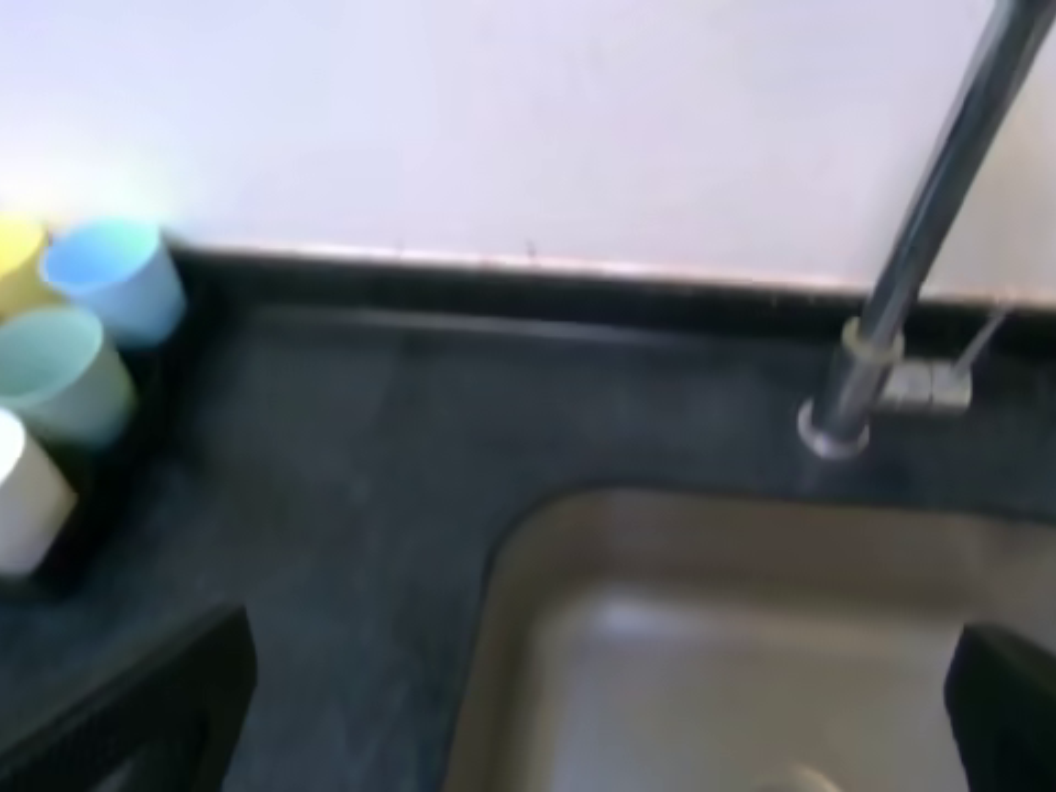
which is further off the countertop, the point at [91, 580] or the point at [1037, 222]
The point at [1037, 222].
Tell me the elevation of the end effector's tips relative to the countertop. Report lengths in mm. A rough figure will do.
310 millimeters.
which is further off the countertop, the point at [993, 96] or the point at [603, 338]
The point at [993, 96].
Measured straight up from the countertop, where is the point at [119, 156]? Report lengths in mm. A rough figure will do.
115 millimeters.
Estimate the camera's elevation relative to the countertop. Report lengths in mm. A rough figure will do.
407 millimeters.
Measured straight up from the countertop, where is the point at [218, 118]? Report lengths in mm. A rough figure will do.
148 millimeters.
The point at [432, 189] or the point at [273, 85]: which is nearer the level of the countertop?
The point at [432, 189].
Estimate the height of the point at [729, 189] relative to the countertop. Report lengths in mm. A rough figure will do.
116 millimeters.
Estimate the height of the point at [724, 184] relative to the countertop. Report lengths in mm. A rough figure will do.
120 millimeters.
